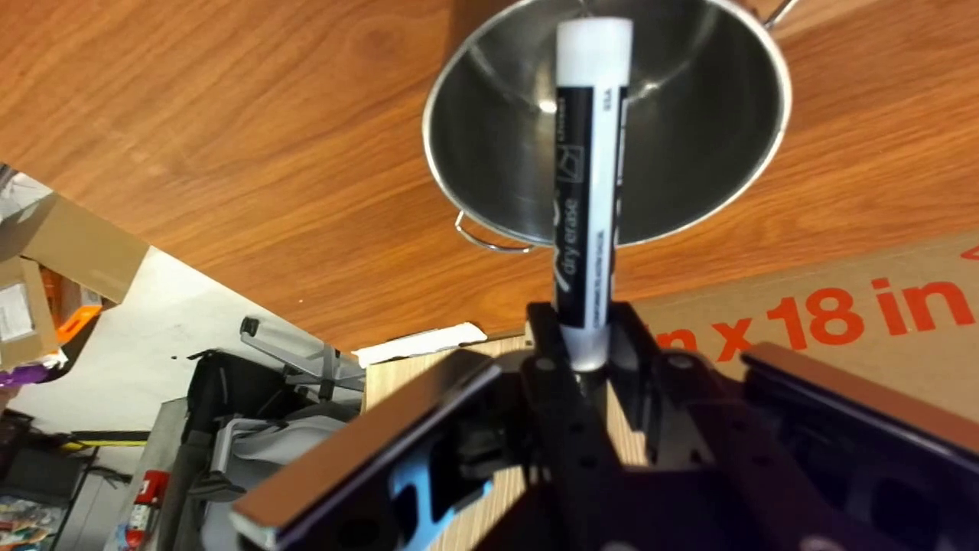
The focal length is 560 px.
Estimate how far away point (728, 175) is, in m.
0.165
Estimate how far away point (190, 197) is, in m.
0.299
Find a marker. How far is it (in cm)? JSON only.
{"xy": [596, 37], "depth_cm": 12.5}
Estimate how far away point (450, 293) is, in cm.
36.1
